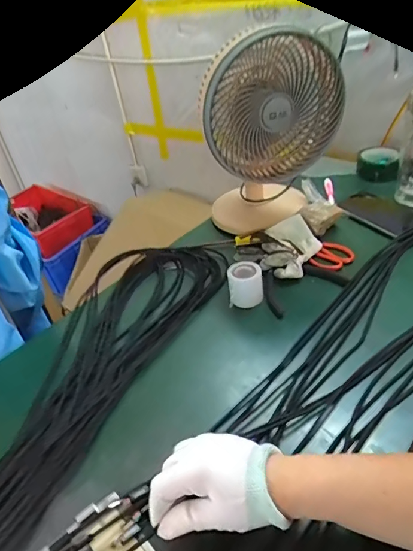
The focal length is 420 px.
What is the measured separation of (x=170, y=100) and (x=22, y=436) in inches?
57.71

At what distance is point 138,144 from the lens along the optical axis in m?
1.883

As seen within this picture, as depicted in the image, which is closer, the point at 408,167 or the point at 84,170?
the point at 408,167

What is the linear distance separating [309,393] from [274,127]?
0.432 m

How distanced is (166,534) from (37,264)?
535 millimetres

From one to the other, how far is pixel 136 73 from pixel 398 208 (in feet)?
4.045

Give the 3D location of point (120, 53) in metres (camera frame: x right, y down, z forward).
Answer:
(-0.341, -0.876, 1.669)

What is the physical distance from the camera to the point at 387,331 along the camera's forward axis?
98.5cm

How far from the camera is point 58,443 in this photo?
0.472 metres

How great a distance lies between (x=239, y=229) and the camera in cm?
81.4

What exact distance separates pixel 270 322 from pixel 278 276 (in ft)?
0.325

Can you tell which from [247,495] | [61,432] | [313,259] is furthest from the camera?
[313,259]

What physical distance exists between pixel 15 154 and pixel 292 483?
8.990ft

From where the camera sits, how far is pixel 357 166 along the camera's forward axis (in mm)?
1010

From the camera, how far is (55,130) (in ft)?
7.381

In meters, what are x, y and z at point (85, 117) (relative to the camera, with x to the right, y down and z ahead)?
(-0.581, -0.763, 2.042)

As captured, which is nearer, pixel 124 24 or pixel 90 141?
pixel 124 24

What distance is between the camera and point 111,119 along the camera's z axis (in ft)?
6.229

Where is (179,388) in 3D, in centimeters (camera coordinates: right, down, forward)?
(-3.4, 14.3, 53.7)

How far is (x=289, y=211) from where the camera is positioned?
77.5 cm

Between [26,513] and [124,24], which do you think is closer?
[26,513]

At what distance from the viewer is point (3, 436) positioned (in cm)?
59.6

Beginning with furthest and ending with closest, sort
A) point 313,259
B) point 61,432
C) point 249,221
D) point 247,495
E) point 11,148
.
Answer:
point 11,148 > point 249,221 > point 313,259 > point 61,432 > point 247,495
